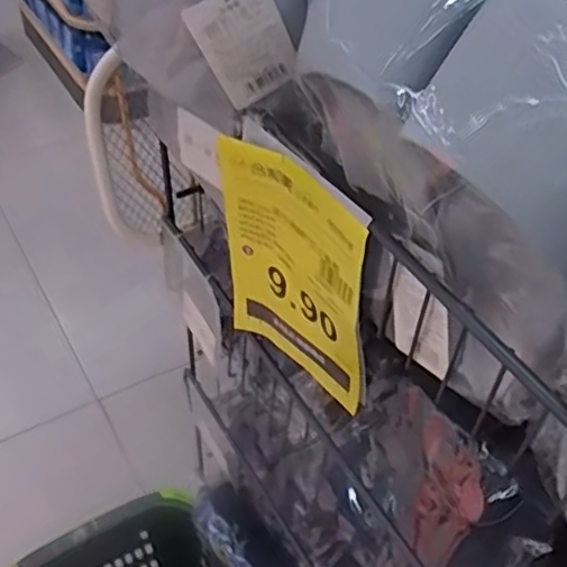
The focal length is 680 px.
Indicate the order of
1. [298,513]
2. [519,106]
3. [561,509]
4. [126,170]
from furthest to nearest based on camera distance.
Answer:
[298,513], [126,170], [561,509], [519,106]

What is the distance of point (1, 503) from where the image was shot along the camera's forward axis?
1690 millimetres

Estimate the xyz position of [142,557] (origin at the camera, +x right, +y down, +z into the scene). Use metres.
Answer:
(-0.258, 0.499, 1.237)

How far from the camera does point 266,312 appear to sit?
57.5cm

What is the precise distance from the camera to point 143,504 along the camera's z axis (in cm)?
118.4

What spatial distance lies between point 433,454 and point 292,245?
0.230 m

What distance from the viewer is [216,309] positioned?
737mm

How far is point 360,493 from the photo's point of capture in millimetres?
640

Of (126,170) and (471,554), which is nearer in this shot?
(471,554)

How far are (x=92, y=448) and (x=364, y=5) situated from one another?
5.509 ft

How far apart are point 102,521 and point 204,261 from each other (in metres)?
0.622

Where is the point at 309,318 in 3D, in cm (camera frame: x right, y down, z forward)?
(2.0, 2.7, 52.5)

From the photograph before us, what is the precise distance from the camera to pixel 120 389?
1.906 m

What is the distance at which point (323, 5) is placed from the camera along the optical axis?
35.8 cm

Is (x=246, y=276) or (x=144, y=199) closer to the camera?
(x=246, y=276)

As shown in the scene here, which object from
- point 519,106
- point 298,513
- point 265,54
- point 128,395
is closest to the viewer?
point 519,106

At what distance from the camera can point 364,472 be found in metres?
0.640

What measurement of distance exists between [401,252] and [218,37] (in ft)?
0.527

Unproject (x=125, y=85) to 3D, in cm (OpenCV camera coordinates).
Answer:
(-15.1, -18.8, 65.8)

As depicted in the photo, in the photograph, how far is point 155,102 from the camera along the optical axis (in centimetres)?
68.3

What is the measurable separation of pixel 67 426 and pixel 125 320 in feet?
1.214

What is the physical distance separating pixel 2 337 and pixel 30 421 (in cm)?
34.9
